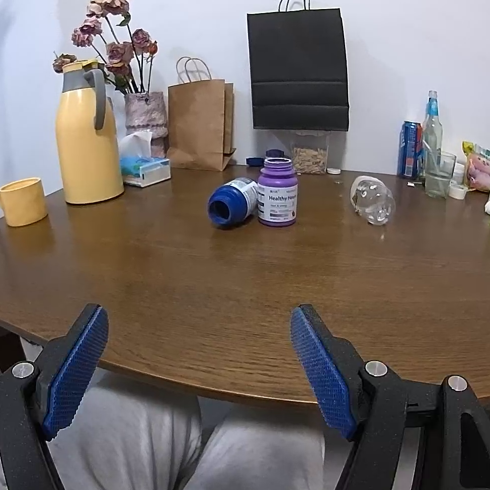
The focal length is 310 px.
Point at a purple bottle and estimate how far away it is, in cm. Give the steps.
Position in the image: (278, 183)
Endpoints: (277, 157), (277, 226)
Apparent span = 226 - 157 = 69 px
Actual span ≈ 10.6 cm
Depth = focal length × actual span / apparent span = 310 × 10.6 / 69 = 47.6 cm
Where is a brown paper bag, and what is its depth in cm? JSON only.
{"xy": [199, 106], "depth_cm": 84.7}
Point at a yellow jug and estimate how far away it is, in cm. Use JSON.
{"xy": [85, 117], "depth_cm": 56.8}
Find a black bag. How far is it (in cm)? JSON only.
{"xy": [298, 54], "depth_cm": 65.8}
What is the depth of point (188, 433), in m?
0.305
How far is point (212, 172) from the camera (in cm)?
85.4
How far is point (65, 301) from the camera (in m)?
0.312
